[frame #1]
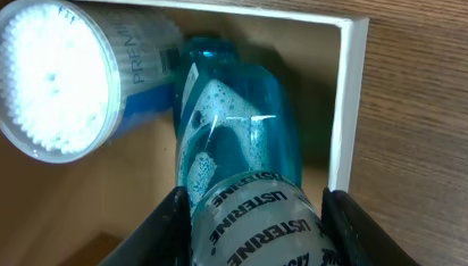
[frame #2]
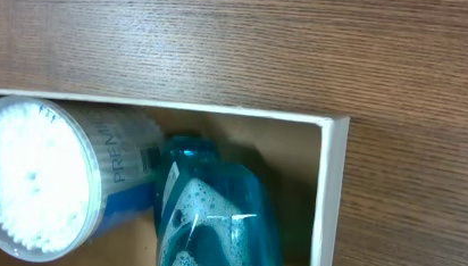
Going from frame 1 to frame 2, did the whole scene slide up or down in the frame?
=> down
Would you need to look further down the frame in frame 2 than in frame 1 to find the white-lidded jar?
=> yes
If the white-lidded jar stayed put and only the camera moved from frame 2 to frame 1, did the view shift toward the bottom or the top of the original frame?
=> the bottom
